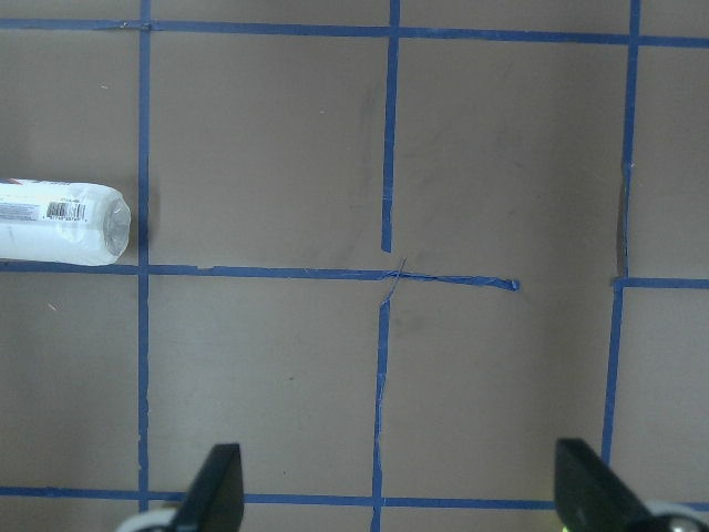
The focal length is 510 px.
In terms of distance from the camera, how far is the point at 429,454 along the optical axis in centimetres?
52.8

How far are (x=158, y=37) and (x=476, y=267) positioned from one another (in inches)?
15.07

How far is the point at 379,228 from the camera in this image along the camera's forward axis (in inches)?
20.10

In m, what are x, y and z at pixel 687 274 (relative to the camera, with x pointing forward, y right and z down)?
(0.516, 0.334, 0.006)

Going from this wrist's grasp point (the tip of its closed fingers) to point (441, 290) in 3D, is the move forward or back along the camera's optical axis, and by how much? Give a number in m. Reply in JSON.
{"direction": "forward", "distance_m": 0.355}

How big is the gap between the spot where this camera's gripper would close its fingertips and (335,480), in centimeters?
40.4

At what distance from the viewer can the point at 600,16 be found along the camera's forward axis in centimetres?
49.6

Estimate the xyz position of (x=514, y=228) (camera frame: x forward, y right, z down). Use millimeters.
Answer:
(511, 158, -39)

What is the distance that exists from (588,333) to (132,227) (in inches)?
18.47

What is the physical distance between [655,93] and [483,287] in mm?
253

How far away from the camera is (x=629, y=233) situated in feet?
1.68

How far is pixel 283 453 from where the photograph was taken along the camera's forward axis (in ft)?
1.73

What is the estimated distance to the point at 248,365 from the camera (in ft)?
1.71

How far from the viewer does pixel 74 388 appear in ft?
1.71

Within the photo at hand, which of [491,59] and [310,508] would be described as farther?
[310,508]

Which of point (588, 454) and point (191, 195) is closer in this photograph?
point (588, 454)

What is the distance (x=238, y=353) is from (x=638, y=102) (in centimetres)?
46.7

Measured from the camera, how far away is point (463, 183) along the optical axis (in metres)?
0.51

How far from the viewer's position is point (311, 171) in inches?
19.91

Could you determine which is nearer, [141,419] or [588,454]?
[588,454]

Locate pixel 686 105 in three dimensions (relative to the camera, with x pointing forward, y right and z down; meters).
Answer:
(0.504, 0.325, -0.160)

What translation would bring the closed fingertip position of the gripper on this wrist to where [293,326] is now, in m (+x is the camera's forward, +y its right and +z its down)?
(0.357, -0.075, 0.001)

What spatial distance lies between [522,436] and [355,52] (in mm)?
419

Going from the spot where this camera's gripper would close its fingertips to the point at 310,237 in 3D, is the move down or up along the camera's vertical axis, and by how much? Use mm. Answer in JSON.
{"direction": "up", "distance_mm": 88}

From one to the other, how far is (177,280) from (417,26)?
0.34 metres
